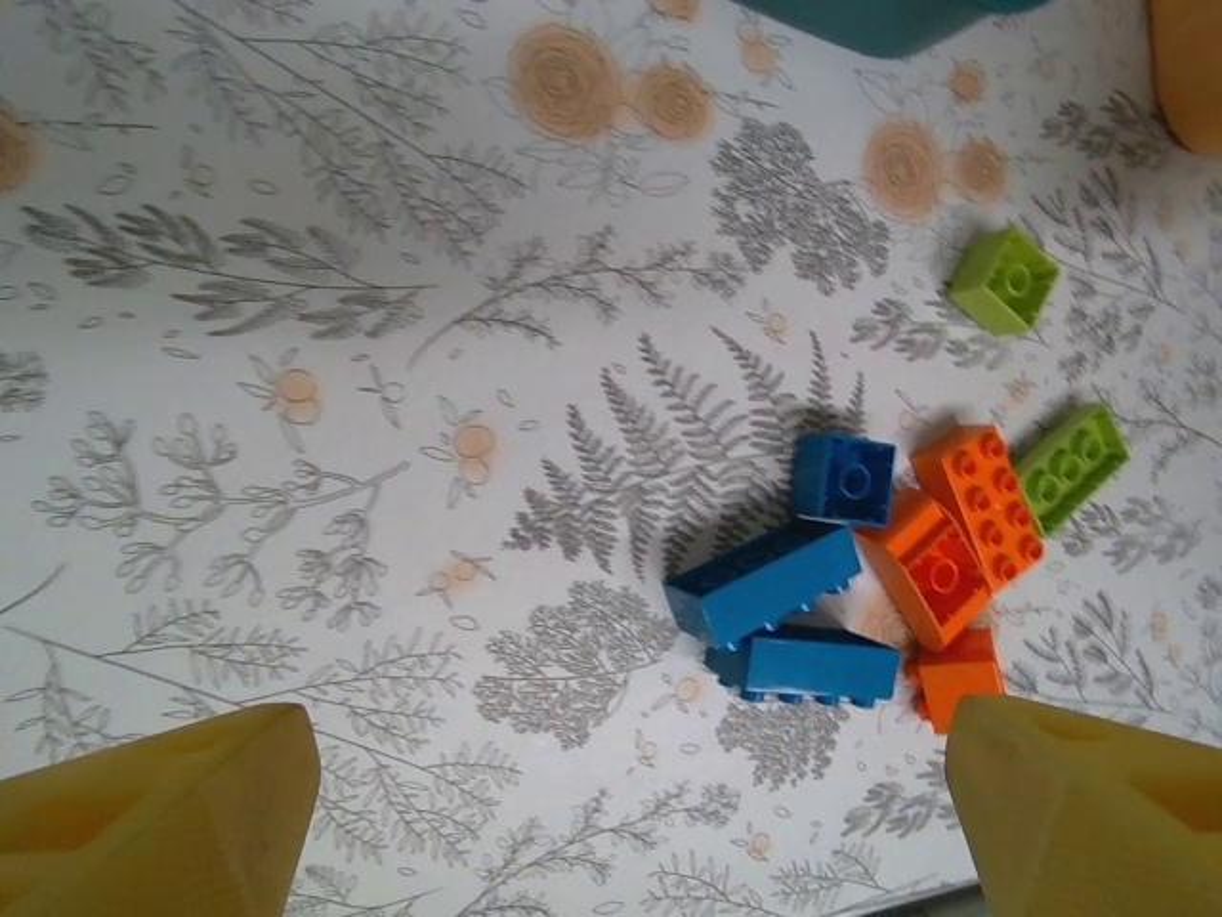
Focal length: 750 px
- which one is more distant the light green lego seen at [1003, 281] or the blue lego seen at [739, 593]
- The light green lego
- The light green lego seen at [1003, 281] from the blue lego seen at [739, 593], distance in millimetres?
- Around 174mm
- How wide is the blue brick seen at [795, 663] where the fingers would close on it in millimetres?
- Around 25mm
